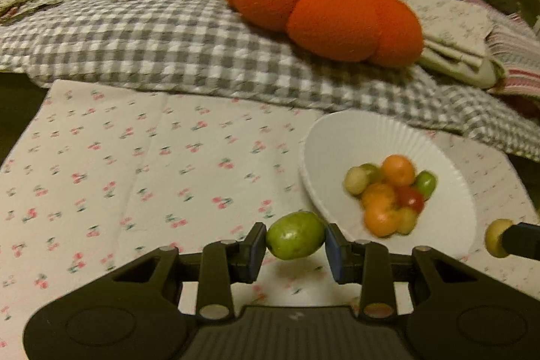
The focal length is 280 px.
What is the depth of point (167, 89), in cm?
32.5
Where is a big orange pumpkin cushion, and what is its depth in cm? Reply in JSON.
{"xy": [326, 12], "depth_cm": 32.7}
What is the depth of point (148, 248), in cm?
20.0
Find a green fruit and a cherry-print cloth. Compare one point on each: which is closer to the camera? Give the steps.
Green fruit: at (297, 240), depth ≈ 14.3 cm
Cherry-print cloth: at (150, 166), depth ≈ 25.4 cm
Compare the depths: 14.3 < 25.4
Answer: green fruit
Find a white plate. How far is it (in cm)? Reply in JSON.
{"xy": [379, 136], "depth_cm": 34.4}
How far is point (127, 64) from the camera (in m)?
0.305
